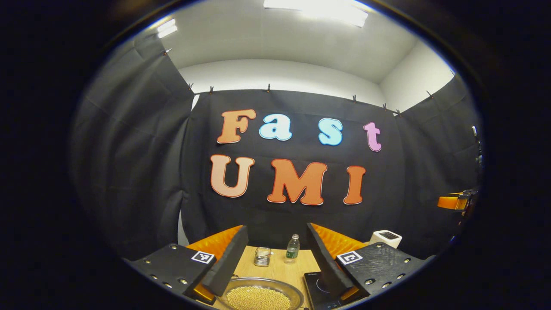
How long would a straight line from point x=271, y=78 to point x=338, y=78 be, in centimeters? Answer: Around 76.6cm, point to point.
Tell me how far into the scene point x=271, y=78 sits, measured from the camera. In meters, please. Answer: About 1.217m.
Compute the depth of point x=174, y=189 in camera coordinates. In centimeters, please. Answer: About 75.9cm.
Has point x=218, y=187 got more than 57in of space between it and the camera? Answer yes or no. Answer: No
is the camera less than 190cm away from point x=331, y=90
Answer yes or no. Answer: Yes
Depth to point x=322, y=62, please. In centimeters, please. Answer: It's about 124.3cm away.
